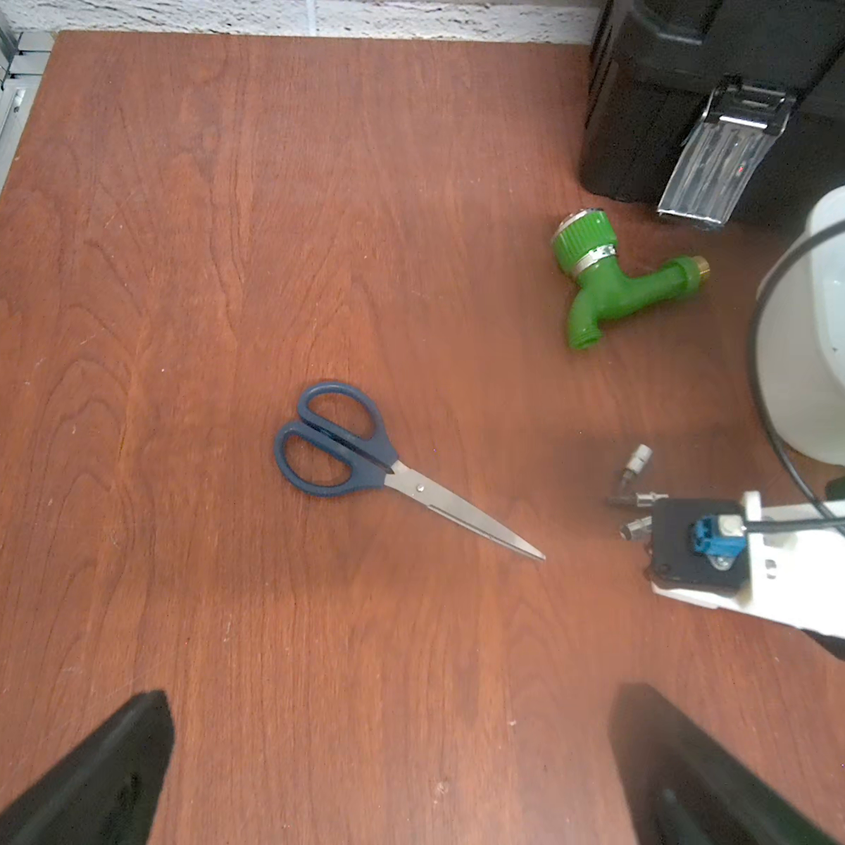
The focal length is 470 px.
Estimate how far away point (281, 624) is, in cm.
25.4
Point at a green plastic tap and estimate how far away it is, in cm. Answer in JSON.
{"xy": [615, 294], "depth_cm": 30.9}
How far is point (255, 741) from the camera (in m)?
0.236
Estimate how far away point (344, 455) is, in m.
0.277
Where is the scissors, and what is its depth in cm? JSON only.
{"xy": [371, 459], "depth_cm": 28.2}
